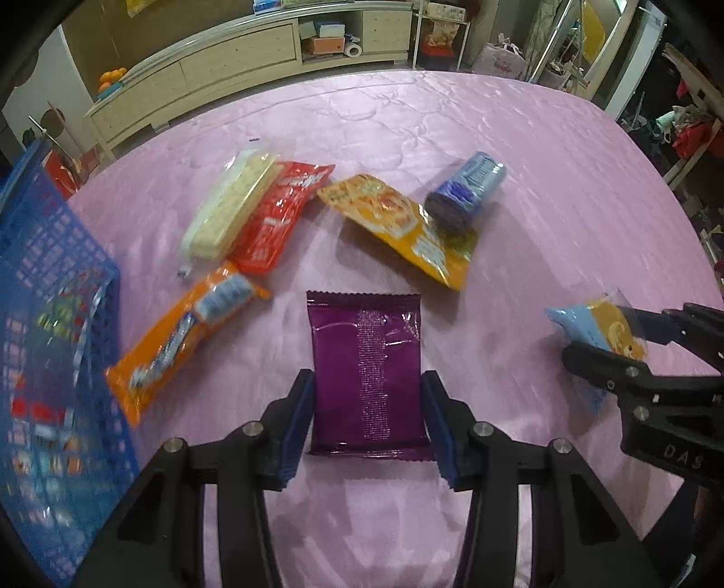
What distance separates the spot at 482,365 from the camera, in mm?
129 mm
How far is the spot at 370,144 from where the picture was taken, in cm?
18.7 cm
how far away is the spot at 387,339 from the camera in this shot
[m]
0.113 m
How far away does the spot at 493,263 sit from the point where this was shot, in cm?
15.1 cm
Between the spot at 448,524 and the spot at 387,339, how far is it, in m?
0.099 m
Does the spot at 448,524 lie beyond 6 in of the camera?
no
